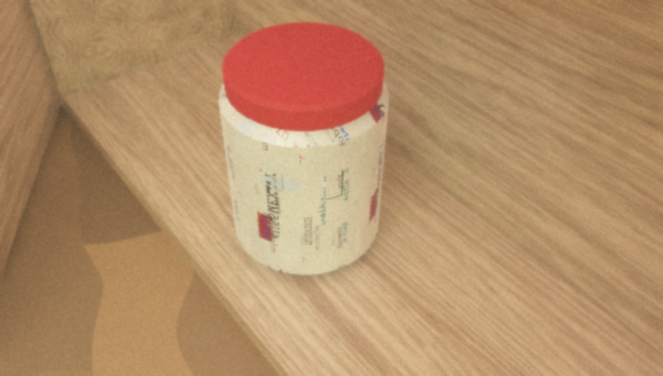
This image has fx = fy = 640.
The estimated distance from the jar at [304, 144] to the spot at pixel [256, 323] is 4.2 inches.
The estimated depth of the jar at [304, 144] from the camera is 11.8 inches.
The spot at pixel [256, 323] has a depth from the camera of 13.6 inches.
